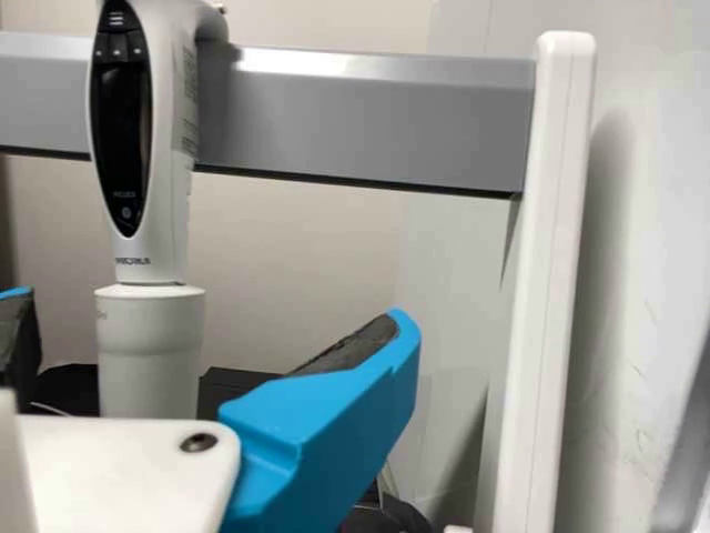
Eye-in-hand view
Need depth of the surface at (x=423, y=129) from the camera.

0.181 meters.

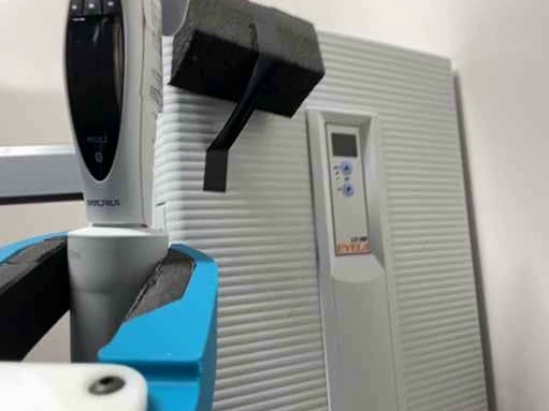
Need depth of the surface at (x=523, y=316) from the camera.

0.443 meters.

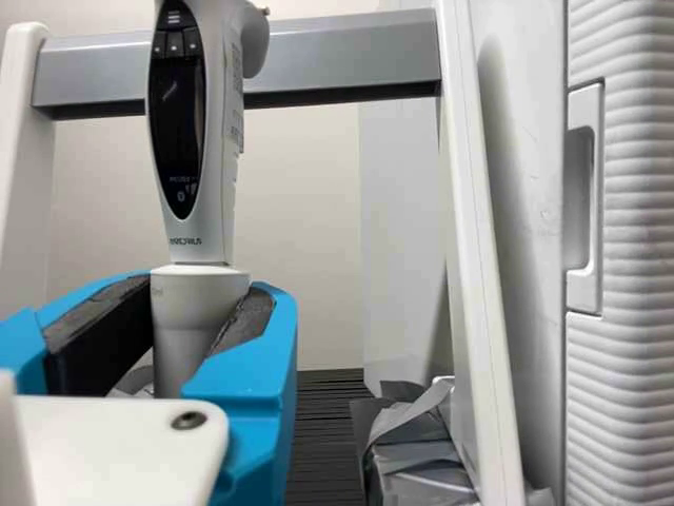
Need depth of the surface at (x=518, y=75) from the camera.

0.266 meters.

